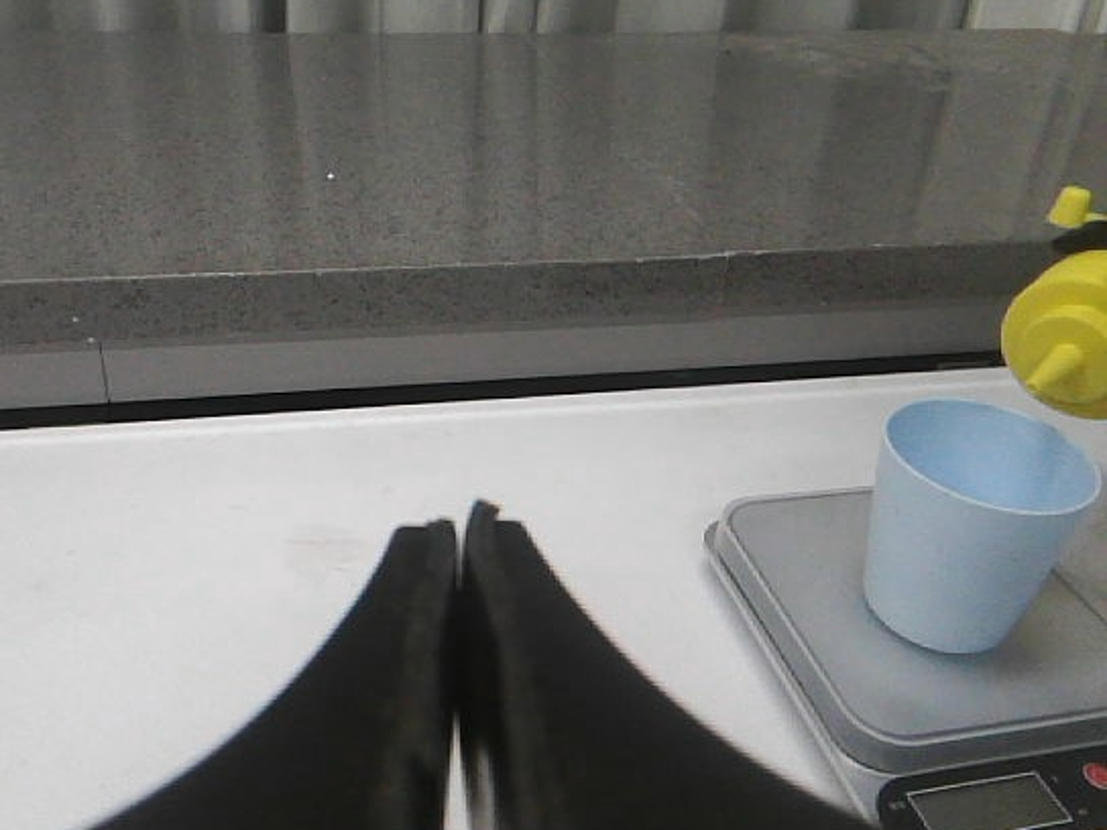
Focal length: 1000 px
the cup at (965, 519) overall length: 10 centimetres
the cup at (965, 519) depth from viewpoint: 36 centimetres
